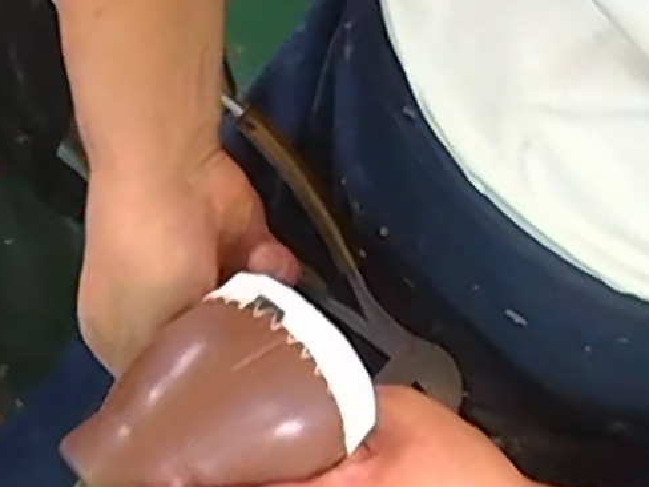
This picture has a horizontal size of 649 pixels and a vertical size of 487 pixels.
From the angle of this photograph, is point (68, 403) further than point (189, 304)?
Yes

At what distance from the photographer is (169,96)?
0.336 metres

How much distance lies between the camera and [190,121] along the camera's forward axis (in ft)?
1.128

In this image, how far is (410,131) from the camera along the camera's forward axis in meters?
0.365

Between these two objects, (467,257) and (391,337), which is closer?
(467,257)

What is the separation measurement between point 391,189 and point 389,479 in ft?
0.472

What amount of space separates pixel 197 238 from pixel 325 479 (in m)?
0.102

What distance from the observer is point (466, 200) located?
35.4 cm

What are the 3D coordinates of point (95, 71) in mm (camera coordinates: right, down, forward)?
(-84, -63, 328)

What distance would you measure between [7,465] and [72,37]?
0.788 feet

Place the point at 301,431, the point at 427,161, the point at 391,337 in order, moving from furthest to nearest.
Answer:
the point at 391,337 → the point at 427,161 → the point at 301,431

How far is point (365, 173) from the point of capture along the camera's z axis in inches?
16.63

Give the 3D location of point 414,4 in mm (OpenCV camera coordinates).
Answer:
(34, -90, 340)

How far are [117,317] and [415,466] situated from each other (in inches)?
4.71

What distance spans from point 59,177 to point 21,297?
52.9 centimetres

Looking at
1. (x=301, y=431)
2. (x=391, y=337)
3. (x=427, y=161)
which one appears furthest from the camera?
(x=391, y=337)

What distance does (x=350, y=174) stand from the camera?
44.1cm

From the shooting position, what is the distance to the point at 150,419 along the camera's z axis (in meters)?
0.277

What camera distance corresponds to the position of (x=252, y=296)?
0.307m

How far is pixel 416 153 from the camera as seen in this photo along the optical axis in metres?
0.368

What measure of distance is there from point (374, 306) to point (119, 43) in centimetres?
18.9

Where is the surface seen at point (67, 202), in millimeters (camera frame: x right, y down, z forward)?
(-174, -27, 603)

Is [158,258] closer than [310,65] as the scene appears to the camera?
Yes
